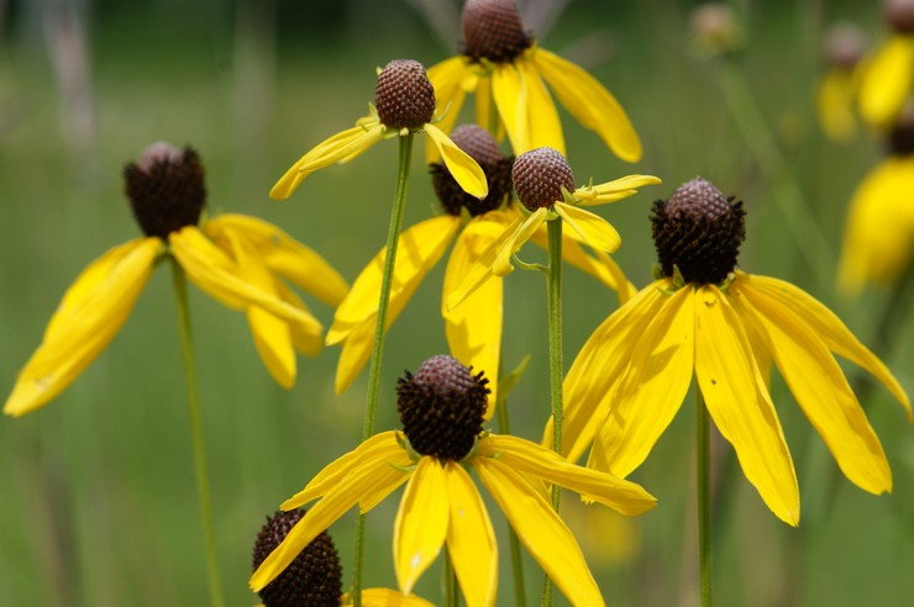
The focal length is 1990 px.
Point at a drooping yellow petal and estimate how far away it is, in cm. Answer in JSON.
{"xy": [742, 404], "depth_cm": 30.7}
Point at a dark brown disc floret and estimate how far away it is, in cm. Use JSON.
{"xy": [698, 232], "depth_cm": 32.7}
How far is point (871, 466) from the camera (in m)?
0.307
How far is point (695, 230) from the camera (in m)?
0.328
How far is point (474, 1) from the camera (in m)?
0.385
